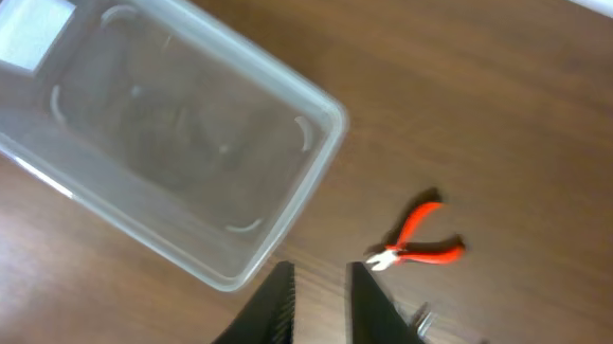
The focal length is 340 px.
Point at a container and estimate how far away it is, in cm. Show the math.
Position in the image: (143, 109)
Endpoints: (74, 199), (197, 8)
Span in the image = √((197 − 74)² + (199 − 8)²) = 227 px
Actual span ≈ 25.6 cm
Depth = focal length × actual span / span in the image = 340 × 25.6 / 227 = 38.3 cm
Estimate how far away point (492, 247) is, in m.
0.390
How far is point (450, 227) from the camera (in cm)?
39.0
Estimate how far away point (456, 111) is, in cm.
39.4
